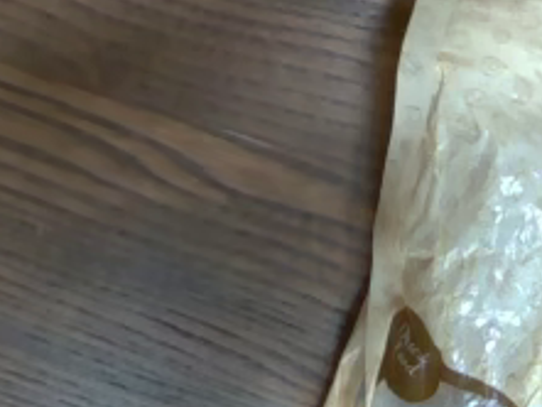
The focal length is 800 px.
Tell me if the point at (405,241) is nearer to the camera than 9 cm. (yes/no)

No

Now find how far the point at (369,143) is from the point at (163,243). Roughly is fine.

Around 6 cm

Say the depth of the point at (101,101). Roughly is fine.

Around 21 cm

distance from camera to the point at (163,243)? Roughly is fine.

Around 22 cm

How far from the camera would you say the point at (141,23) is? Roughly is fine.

Around 21 cm

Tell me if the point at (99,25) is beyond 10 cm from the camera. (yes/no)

Yes

